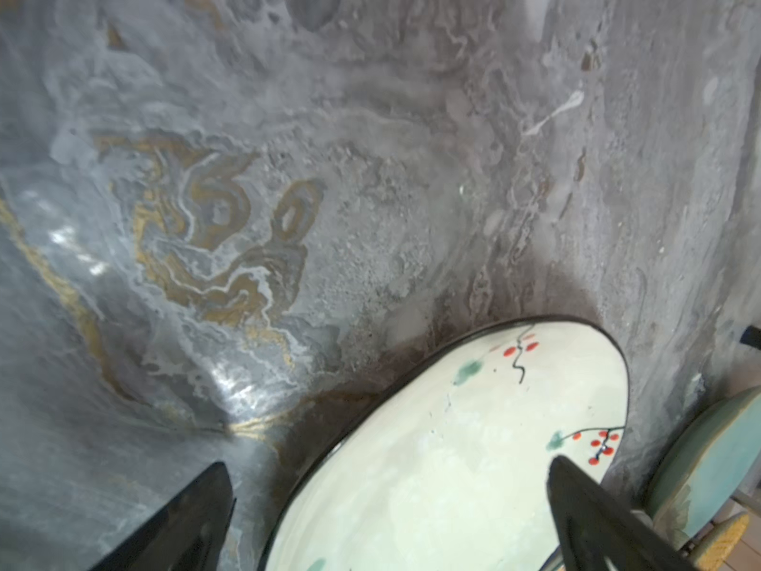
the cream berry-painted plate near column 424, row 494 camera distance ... 16 centimetres
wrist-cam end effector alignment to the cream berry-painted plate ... right by 2 centimetres, down by 7 centimetres
